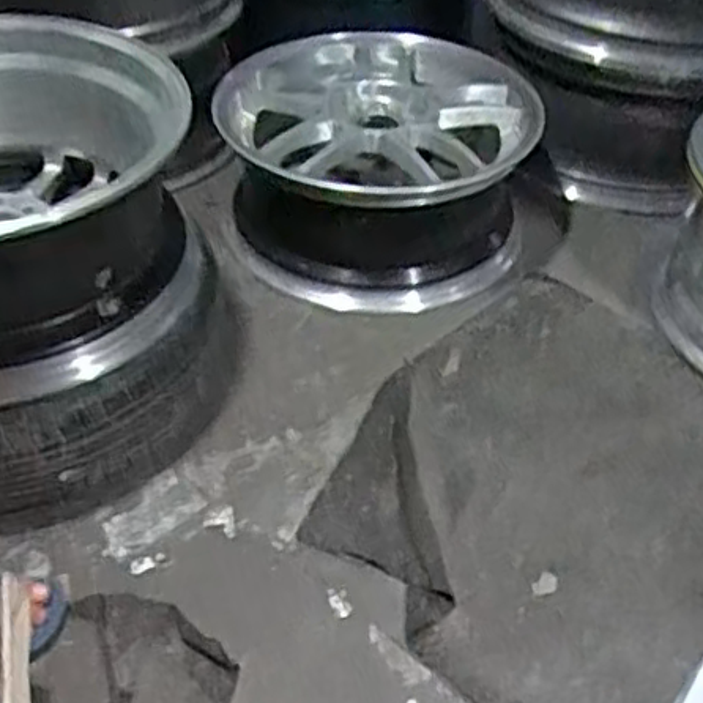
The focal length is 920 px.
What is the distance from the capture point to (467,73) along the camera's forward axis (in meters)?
1.479

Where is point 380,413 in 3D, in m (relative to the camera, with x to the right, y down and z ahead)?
(0.035, 0.075, 1.102)

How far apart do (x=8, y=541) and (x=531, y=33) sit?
1.028 meters

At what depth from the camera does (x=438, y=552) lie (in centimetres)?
95.4

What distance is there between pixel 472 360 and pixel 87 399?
1.632ft

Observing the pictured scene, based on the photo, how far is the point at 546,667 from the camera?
2.757 feet

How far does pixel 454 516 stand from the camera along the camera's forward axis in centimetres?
99.4

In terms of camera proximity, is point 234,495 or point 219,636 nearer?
point 219,636

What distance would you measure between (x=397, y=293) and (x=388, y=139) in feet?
0.695

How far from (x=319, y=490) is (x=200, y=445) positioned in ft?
0.492

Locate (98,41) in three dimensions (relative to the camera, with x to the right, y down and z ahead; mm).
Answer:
(-294, -360, 1069)

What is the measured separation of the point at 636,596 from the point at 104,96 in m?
0.821

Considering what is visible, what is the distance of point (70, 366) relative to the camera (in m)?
0.936

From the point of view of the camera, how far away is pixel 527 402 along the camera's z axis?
113.5cm

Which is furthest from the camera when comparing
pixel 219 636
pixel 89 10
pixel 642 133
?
pixel 642 133

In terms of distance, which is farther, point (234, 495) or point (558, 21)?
point (558, 21)

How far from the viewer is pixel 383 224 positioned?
125.2 centimetres

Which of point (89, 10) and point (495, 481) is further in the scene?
point (89, 10)

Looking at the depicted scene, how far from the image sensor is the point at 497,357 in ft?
3.928

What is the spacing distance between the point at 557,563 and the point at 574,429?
8.31 inches

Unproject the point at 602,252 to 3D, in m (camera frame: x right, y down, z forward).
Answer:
(0.369, -0.144, 1.349)

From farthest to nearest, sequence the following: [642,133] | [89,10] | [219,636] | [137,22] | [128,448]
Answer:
[642,133] → [137,22] → [89,10] → [128,448] → [219,636]

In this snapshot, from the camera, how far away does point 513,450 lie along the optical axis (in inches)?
42.15
